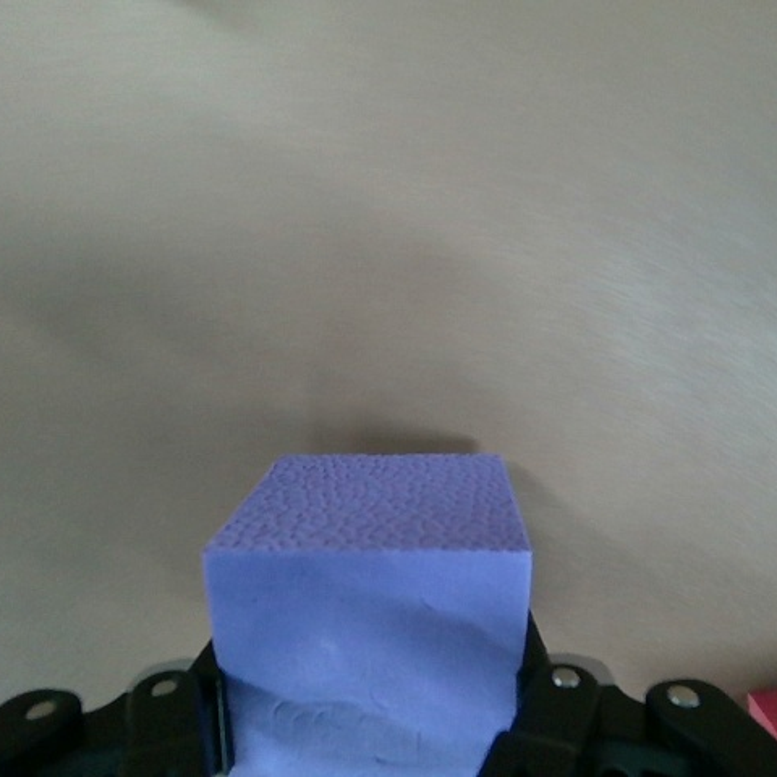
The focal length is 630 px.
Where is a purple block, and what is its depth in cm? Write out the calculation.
Location: (366, 575)
Opposite edges: (212, 615), (526, 615)
Apparent span = 526 - 212 = 314 px
Physical span ≈ 5.7 cm
Depth = focal length · physical span / apparent span = 630 · 5.7 / 314 = 11.4 cm
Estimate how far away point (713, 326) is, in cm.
16.9
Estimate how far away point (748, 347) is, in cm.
16.9
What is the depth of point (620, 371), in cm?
17.3
